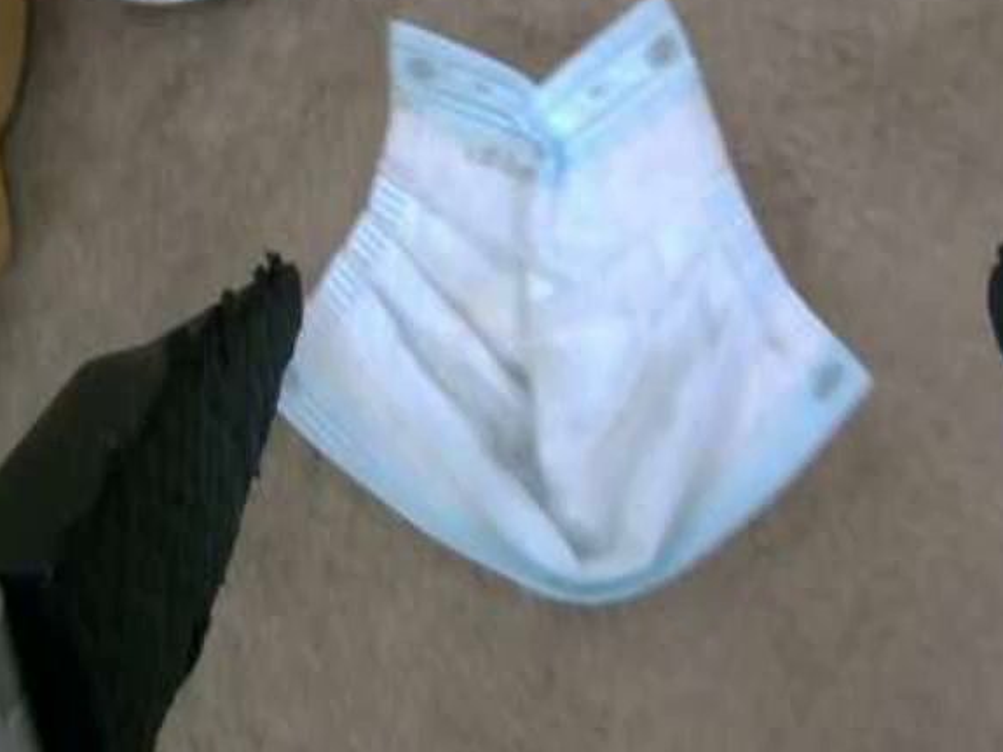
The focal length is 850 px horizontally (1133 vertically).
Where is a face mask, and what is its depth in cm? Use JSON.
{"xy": [560, 353], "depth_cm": 19.5}
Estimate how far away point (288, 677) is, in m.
0.205
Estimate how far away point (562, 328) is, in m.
0.195
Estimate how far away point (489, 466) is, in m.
0.195
